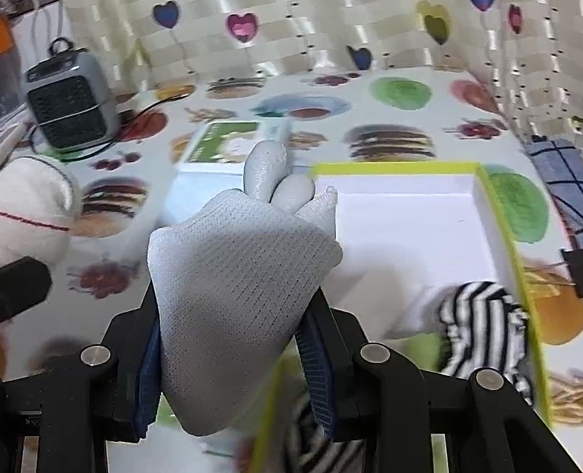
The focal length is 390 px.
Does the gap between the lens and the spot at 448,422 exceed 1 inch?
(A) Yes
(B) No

(A) Yes

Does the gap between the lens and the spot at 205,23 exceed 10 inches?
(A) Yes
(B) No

(A) Yes

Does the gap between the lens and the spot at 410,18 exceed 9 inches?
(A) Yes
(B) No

(A) Yes

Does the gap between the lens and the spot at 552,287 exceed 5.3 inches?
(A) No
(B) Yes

(B) Yes

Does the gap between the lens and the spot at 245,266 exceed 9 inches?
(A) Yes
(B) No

(B) No

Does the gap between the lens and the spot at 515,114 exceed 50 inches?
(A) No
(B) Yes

(A) No

